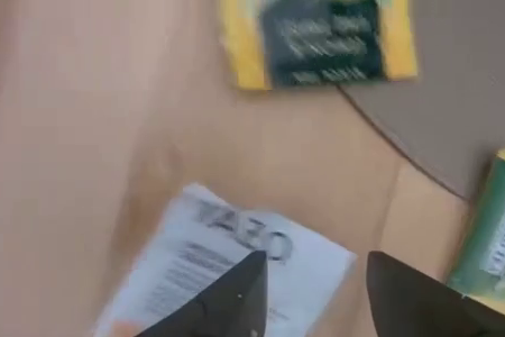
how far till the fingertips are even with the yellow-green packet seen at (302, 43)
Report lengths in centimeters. 3.7 cm
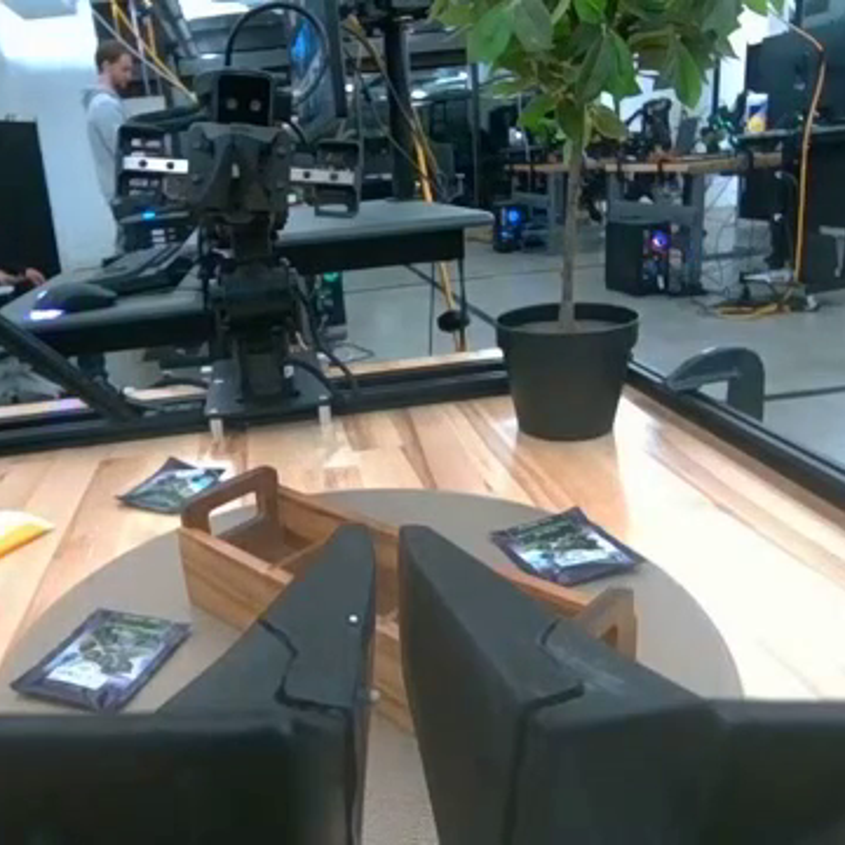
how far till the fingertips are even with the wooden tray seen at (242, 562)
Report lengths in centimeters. 26.3 cm
